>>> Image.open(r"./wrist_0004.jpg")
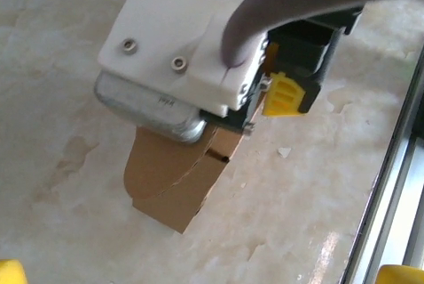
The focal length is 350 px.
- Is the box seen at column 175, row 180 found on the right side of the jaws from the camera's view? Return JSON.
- {"result": false}
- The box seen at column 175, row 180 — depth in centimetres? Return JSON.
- {"result_cm": 19}
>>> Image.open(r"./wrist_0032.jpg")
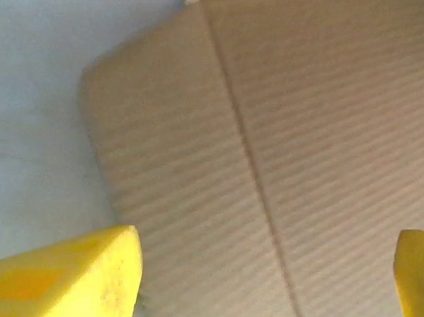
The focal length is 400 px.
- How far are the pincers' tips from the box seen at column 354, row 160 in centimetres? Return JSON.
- {"result_cm": 8}
